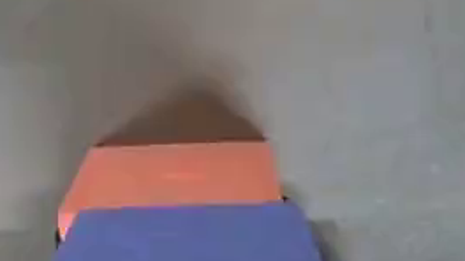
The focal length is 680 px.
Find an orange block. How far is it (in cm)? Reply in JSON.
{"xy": [185, 173], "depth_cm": 21.9}
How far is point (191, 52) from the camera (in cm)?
23.0
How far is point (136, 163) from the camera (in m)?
0.225
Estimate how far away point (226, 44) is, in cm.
22.9
